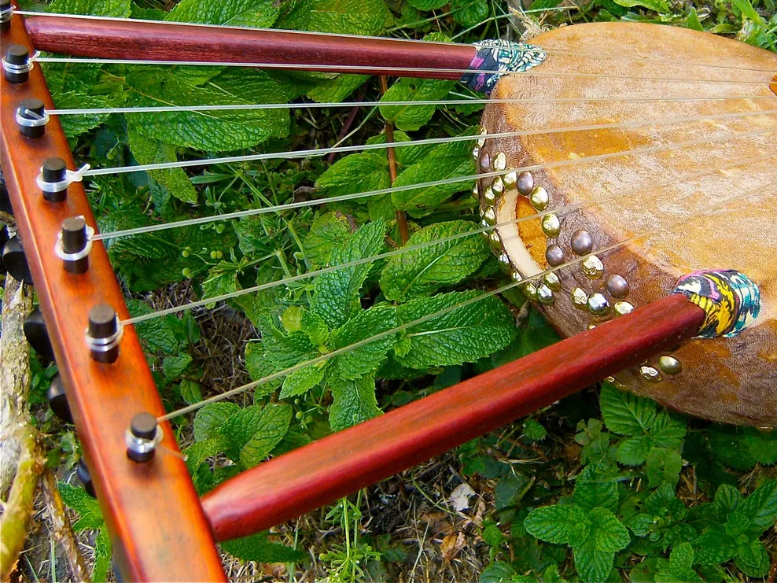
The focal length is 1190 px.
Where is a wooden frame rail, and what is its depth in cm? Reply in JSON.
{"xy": [245, 46], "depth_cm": 66.3}
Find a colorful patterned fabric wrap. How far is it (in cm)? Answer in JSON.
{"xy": [499, 62], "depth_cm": 70.9}
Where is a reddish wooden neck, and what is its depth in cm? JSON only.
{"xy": [444, 418], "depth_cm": 50.0}
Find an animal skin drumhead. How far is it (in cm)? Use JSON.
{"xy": [733, 216], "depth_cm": 64.6}
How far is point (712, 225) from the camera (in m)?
0.638
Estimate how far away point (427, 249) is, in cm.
76.0
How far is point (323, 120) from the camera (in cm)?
89.3
